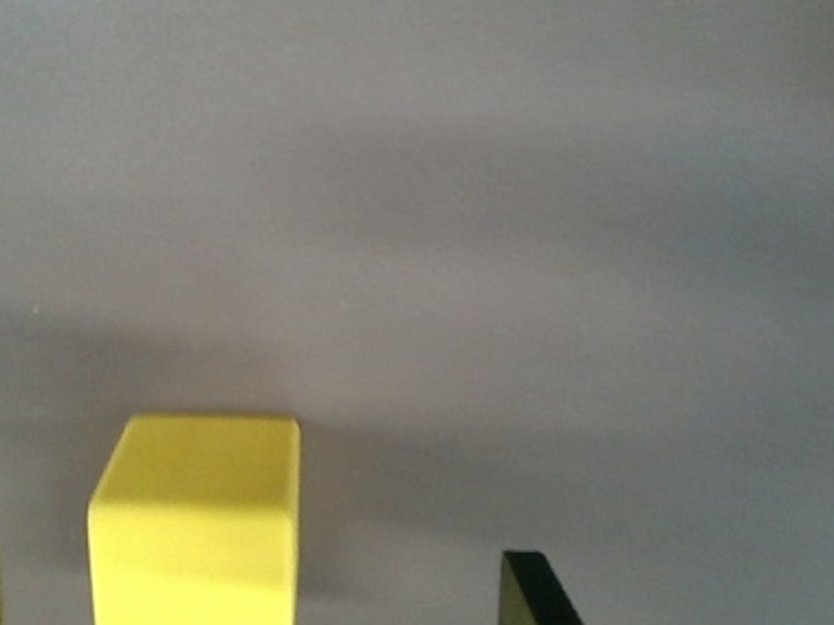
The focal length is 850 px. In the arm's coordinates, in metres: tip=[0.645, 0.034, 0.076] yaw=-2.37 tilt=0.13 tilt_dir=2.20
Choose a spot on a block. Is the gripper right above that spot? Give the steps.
Block: at (194, 551)
Where the gripper would land: (278, 395)
Error right in the image ≈ -0.019 m
Error up in the image ≈ -0.019 m
Image right, in the arm's axes = (cos(yaw), sin(yaw)) = (cos(-2.37), sin(-2.37)) = (-0.717, -0.697)
Image up, in the arm's axes = (-sin(yaw), cos(yaw)) = (0.697, -0.717)
Move = error right × image right + error up × image up = -0.019 × (-0.717, -0.697) + (-0.019) × (0.697, -0.717) = (0.000, 0.027) m
Goal = tip + move = (0.645, 0.034) + (0.000, 0.027) = (0.645, 0.061) m
Distance to move = √(0.000² + 0.027²) = 0.027 m
Lined up (within 0.02 m)? 0.027 ≥ 0.02, so no
